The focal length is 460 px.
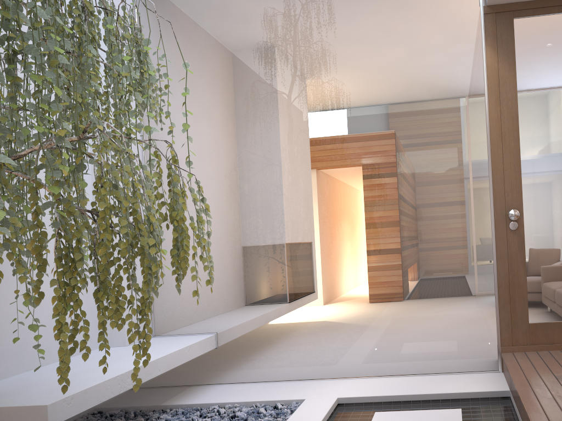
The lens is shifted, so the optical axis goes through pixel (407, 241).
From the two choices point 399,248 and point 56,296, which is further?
point 399,248

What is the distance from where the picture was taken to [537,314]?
10.7ft

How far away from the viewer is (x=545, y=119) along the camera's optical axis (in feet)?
10.6

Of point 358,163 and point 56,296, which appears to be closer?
point 56,296

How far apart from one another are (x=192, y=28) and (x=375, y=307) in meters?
2.51

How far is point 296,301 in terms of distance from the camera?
340cm

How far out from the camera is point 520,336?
3265 mm

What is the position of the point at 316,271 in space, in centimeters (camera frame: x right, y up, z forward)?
(-69, -22, 339)

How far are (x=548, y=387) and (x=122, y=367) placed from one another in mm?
2386

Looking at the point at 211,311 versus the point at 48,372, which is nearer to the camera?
the point at 48,372

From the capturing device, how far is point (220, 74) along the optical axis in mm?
3433

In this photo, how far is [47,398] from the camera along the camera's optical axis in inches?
83.0

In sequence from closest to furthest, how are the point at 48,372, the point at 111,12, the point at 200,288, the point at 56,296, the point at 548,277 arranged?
the point at 56,296 < the point at 111,12 < the point at 48,372 < the point at 548,277 < the point at 200,288

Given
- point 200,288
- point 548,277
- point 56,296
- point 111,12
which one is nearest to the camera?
point 56,296

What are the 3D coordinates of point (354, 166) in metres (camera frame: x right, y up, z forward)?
(-0.42, 0.54, 3.36)

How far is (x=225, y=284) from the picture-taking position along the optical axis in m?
3.45

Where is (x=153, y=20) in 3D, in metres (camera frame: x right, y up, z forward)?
(-1.97, 1.67, 3.47)

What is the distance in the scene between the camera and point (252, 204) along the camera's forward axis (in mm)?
3424

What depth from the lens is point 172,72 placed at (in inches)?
136

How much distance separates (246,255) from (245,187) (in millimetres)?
502

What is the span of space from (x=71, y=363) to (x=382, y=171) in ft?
7.50

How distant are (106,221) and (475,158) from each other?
8.01 feet

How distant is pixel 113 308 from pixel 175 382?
2.48 metres
